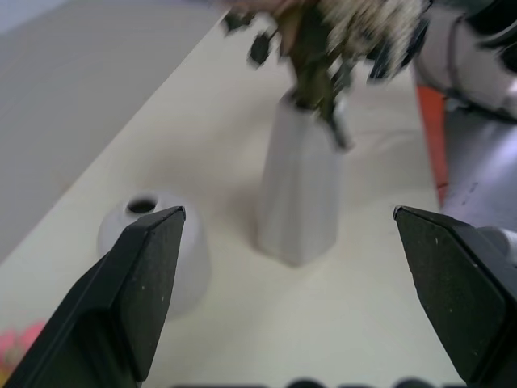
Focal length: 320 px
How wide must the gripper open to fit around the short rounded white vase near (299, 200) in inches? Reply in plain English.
The span of the short rounded white vase near (299, 200) from edge to edge is 2.2 inches.
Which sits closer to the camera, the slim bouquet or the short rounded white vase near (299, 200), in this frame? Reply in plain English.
Of the slim bouquet and the short rounded white vase near (299, 200), the shallower in depth is the slim bouquet.
